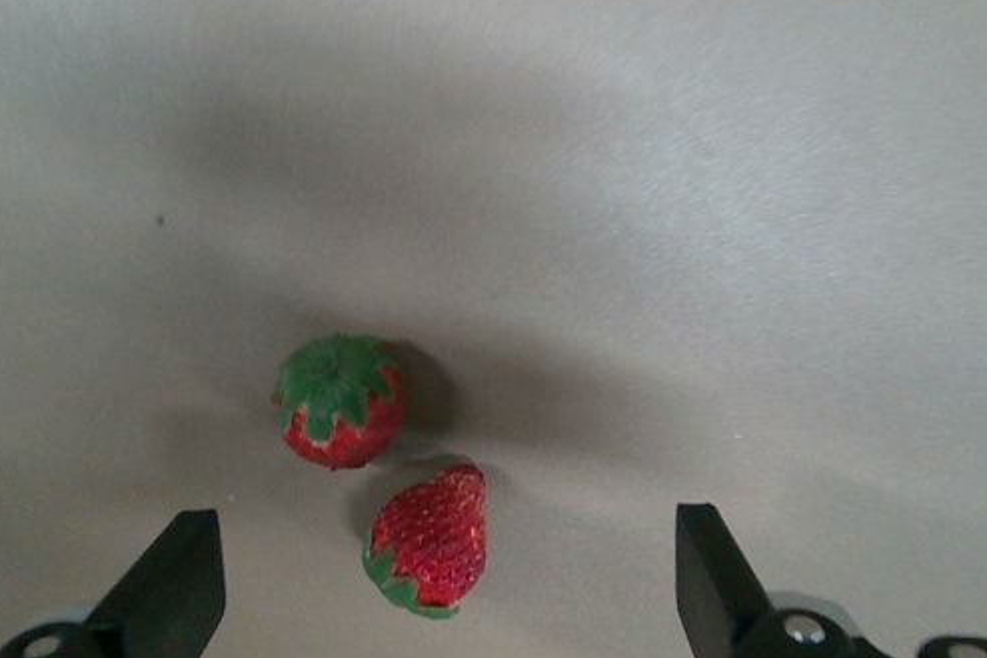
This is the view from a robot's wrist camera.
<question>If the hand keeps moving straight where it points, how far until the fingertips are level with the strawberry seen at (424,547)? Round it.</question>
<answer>0.02 m forward.</answer>
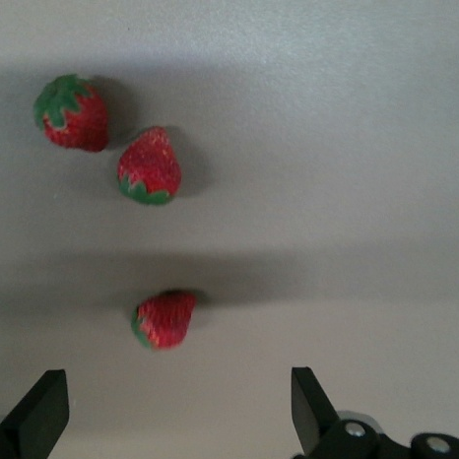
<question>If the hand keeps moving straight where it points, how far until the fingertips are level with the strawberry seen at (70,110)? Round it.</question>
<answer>0.01 m forward.</answer>
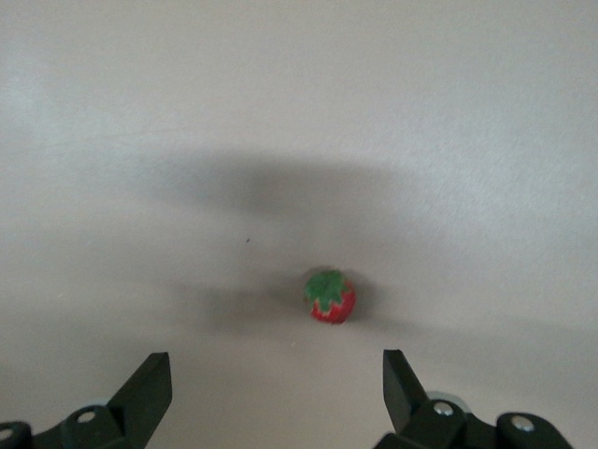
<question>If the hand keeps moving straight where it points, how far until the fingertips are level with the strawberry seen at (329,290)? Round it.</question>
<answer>0.05 m forward.</answer>
